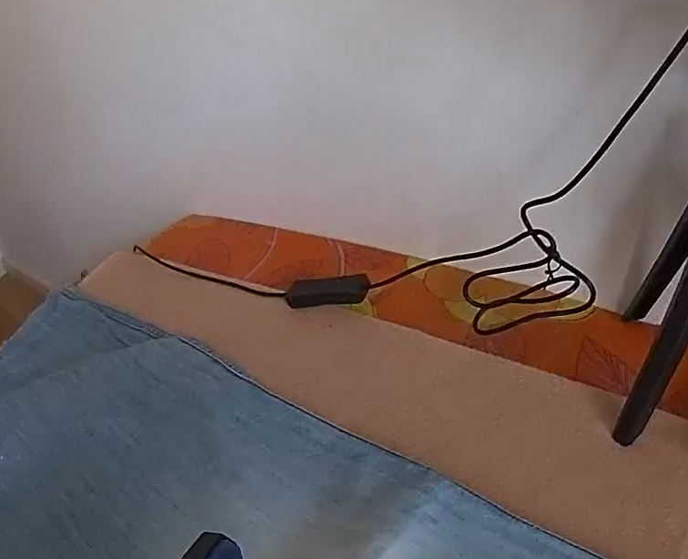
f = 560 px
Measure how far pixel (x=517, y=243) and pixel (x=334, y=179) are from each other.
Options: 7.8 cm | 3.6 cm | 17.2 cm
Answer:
17.2 cm
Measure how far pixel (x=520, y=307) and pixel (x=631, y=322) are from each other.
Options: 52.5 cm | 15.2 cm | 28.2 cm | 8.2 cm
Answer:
8.2 cm
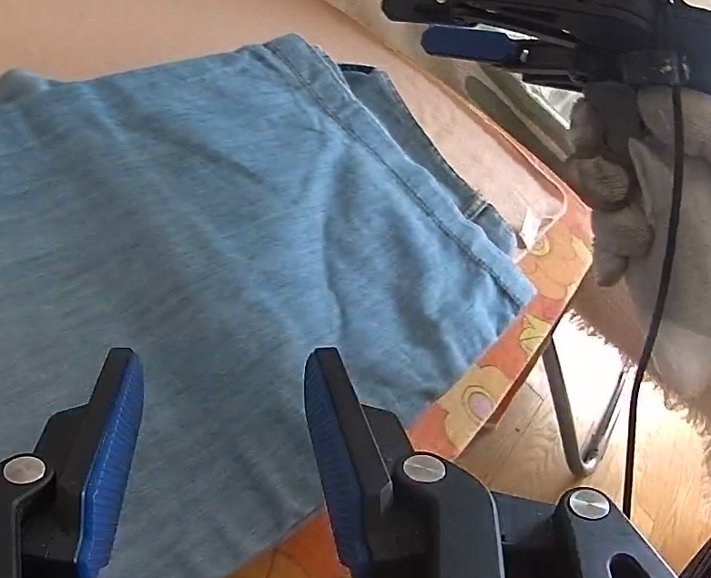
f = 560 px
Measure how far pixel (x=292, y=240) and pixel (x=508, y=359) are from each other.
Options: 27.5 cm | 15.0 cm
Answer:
15.0 cm
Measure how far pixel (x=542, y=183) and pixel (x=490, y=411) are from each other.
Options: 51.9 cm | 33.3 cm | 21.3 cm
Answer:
33.3 cm
